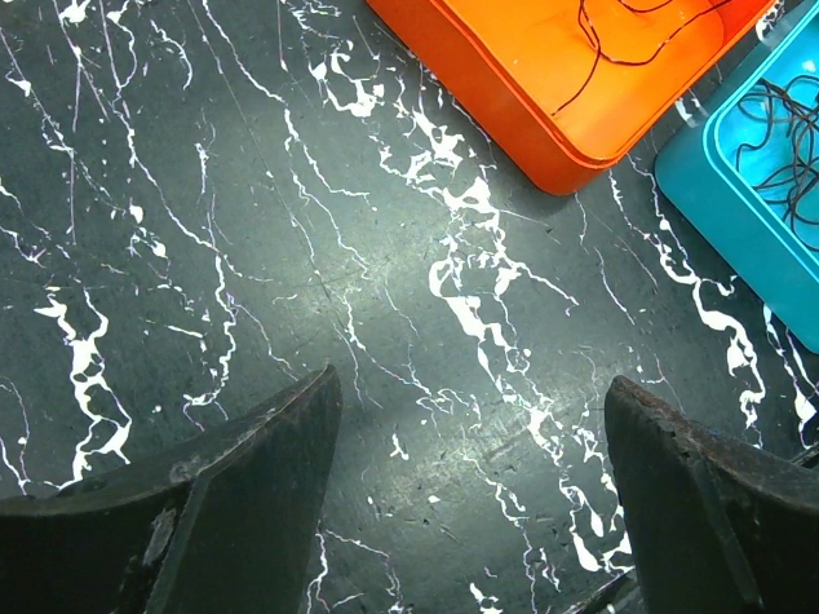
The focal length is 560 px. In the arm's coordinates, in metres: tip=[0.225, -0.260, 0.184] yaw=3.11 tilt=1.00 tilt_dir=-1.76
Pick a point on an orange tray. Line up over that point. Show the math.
Orange tray: at (488, 57)
Where the gripper would land: (399, 377)
Error right in the picture ≈ 0.034 m
Error up in the picture ≈ 0.160 m
Picture right, in the arm's axes = (cos(yaw), sin(yaw)) = (cos(3.11), sin(3.11)) = (-1.000, 0.032)
Picture up, in the arm's axes = (-sin(yaw), cos(yaw)) = (-0.032, -1.000)
Move = error right × picture right + error up × picture up = 0.034 × (-1.000, 0.032) + 0.160 × (-0.032, -1.000) = (-0.039, -0.159) m
Goal = tip + move = (0.225, -0.260) + (-0.039, -0.159) = (0.186, -0.419) m
Length of the move = √((-0.039)² + (-0.159)²) = 0.164 m
Lined up already (within 0.02 m)? 0.164 ≥ 0.02, so no
